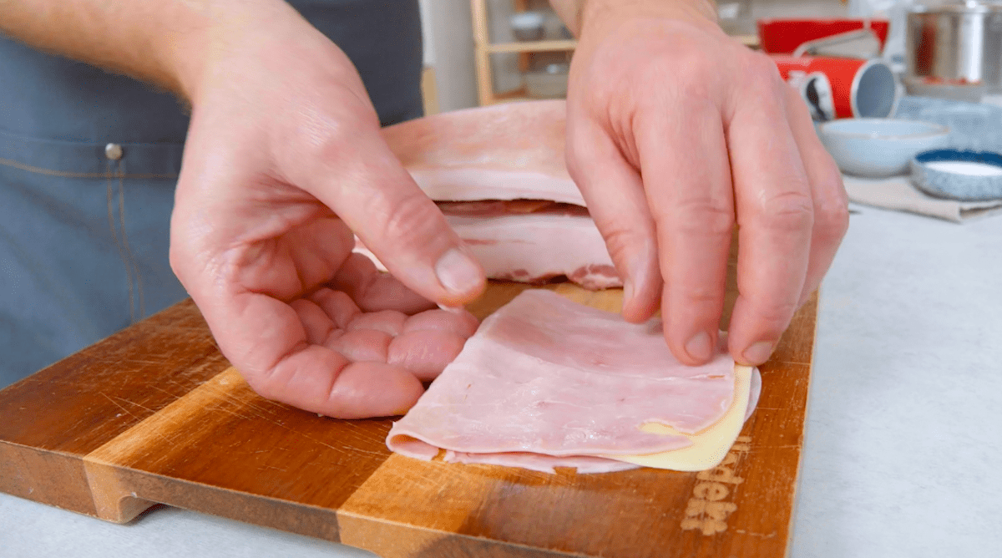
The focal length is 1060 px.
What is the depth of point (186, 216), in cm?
57.2
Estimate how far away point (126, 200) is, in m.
0.878
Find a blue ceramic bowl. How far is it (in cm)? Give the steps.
Pixel: (880, 144)
Endpoints: (825, 146), (948, 140)
Span in the image = √((948 - 825)² + (146 - 140)²) = 123 px
Actual span ≈ 13.0 cm
Distance from the camera = focal length × actual span / span in the image = 1060 × 13.0 / 123 = 112.0 cm
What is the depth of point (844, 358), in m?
0.688
